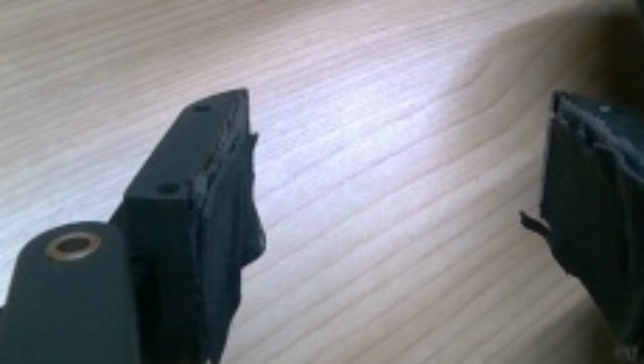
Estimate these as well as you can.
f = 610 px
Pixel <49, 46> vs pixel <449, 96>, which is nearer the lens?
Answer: pixel <49, 46>
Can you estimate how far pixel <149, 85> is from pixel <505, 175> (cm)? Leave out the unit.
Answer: 10.7
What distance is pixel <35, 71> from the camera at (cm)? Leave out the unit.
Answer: 15.9
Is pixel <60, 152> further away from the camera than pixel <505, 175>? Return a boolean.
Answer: False
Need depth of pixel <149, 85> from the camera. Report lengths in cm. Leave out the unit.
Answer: 16.5
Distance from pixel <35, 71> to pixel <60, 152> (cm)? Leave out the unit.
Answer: 2.4
